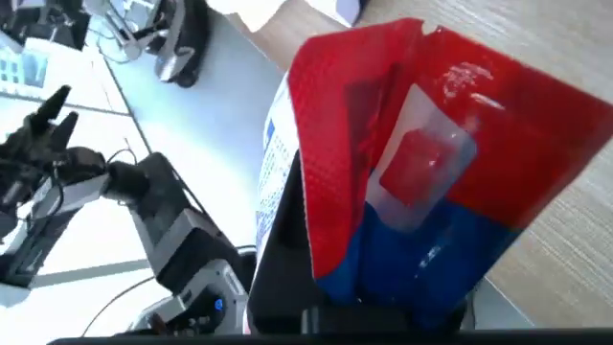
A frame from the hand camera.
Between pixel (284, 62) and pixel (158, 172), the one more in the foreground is pixel (284, 62).
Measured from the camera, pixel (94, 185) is 62 cm away.
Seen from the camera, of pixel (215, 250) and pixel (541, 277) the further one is pixel (215, 250).
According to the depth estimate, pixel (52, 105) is 54 cm from the camera.
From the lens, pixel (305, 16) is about 52 cm away.
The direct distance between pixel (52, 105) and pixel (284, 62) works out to 42 cm.
